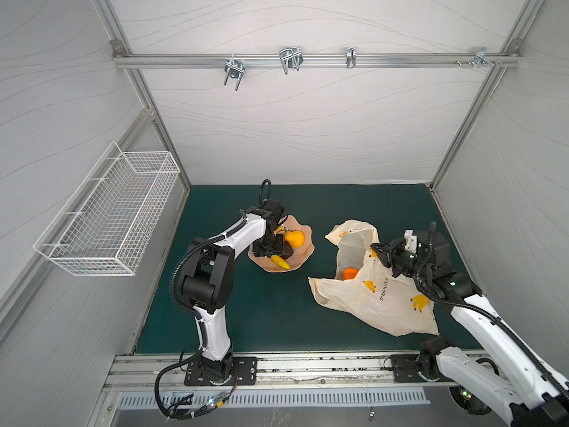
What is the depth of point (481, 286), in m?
0.98
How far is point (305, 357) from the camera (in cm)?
78.7
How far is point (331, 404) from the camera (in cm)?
70.5
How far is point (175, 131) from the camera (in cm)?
105.3
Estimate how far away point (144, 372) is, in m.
0.76
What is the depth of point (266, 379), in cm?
74.0
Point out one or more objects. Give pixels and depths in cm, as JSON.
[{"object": "white wire basket", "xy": [108, 224], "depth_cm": 70.2}]
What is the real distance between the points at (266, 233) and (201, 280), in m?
0.24
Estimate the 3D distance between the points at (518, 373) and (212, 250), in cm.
59.3
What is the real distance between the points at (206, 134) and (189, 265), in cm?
69.3
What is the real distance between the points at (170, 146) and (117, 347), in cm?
73.8
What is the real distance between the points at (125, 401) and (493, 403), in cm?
89.0
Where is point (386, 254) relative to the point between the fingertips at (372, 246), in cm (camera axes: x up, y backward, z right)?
-0.7, 9.9, 1.1
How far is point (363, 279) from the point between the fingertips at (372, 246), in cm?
11.1
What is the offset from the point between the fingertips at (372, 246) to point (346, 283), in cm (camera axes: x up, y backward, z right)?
-9.0, 7.4, -8.9
